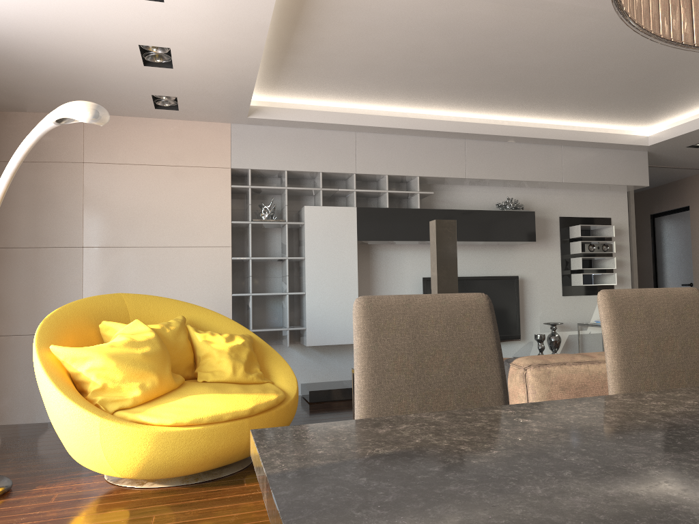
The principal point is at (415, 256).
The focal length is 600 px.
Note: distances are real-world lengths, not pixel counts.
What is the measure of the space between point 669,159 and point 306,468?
24.7 feet

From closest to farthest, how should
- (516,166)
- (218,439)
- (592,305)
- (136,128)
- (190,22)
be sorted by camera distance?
(218,439) < (190,22) < (136,128) < (516,166) < (592,305)

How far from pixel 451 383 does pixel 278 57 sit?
357cm

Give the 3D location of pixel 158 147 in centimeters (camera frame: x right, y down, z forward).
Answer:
(-219, -93, 512)

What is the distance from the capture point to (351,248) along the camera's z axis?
5.63 meters

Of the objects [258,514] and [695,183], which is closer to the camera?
[258,514]

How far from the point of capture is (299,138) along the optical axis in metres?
5.53

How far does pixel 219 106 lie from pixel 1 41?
1.56 metres

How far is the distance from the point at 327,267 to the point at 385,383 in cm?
421

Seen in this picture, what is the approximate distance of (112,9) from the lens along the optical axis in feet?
10.4

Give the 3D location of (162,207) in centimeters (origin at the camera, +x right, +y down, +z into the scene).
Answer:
(-215, -42, 510)

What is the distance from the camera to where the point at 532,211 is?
630cm

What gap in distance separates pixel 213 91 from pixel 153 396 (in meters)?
2.39

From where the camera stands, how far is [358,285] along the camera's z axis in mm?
5623

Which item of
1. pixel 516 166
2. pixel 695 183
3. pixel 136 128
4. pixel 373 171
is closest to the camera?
pixel 136 128

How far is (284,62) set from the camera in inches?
175

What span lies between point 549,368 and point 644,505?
1.97 metres

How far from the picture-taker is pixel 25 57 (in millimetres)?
3783

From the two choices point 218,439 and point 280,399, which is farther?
point 280,399

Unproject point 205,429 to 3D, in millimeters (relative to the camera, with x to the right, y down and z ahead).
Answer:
(-1052, 867, 3000)

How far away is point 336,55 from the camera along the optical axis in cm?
435

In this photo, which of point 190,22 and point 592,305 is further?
point 592,305

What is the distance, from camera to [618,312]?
5.45 ft
